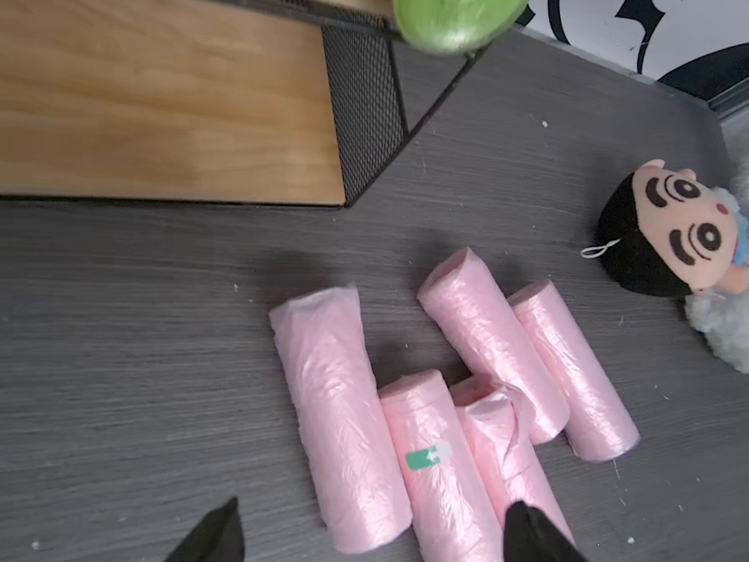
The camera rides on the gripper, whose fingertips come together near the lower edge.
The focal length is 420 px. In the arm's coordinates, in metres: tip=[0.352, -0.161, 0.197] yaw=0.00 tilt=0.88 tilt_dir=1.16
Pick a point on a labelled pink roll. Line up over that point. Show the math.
Labelled pink roll: pixel (314, 321)
Spot straight below the gripper: (236, 479)
Offset right in the picture ≈ 0.028 m
Offset up in the picture ≈ 0.081 m
Picture right, in the arm's axes = (cos(yaw), sin(yaw)) = (cos(0.00), sin(0.00)) = (1.000, 0.000)
Picture up, in the arm's axes = (-sin(yaw), cos(yaw)) = (0.000, 1.000)
Move = offset right · picture right + offset up · picture up = 0.028 · (1.000, 0.000) + 0.081 · (0.000, 1.000) = (0.028, 0.081) m
New position = tip + move = (0.352, -0.161) + (0.028, 0.081) = (0.380, -0.080) m
Distance to move = √(0.028² + 0.081²) = 0.086 m
Lined up to begin with (within 0.02 m)? 0.086 ≥ 0.02, so no
